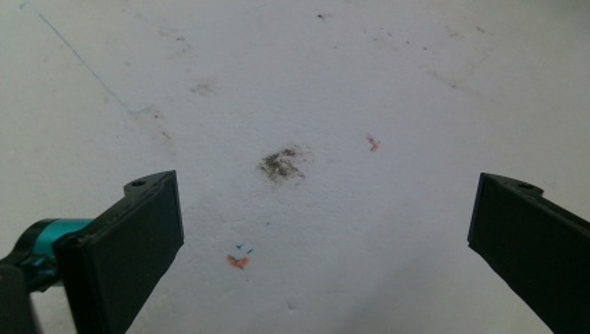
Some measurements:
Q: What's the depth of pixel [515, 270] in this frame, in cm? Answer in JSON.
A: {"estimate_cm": 7.9}
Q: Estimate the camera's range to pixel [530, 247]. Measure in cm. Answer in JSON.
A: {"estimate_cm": 7.5}
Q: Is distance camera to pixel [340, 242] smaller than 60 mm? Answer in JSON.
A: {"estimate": false}
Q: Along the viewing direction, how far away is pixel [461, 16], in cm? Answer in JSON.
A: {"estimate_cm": 28.7}
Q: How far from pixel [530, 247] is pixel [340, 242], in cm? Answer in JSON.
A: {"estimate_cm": 7.7}
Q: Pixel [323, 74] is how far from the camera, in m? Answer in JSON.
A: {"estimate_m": 0.210}
